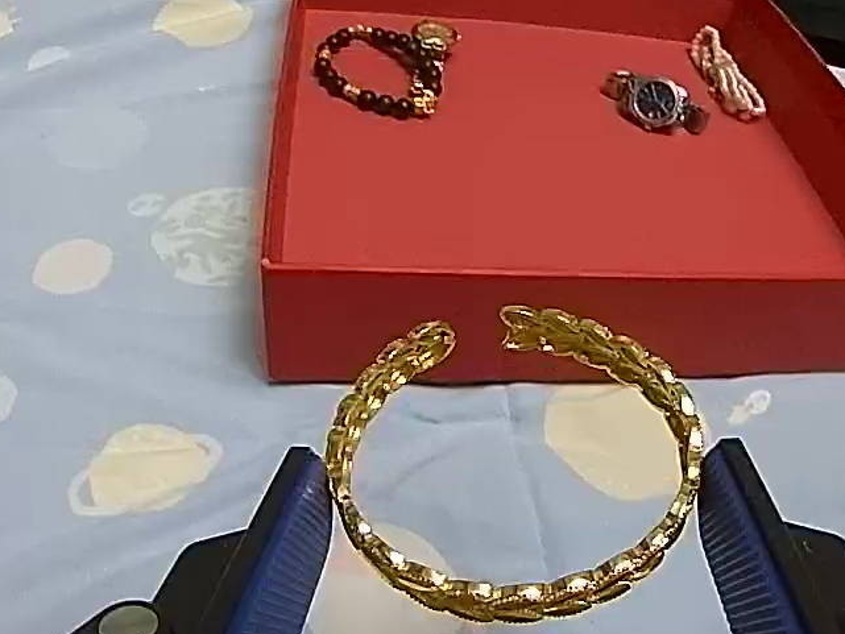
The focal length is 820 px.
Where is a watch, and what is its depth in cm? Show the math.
Pixel: (658, 104)
Edge pixels: (604, 93), (706, 115)
Size in the image = √((706 - 604)² + (115 - 93)²) = 104 px
Actual size ≈ 5.0 cm
Depth = focal length · actual size / size in the image = 820 · 5.0 / 104 = 39.4 cm
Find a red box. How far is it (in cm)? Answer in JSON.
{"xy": [782, 241], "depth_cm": 33.3}
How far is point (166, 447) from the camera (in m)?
0.21
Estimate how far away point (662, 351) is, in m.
0.25
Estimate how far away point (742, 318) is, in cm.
24.8
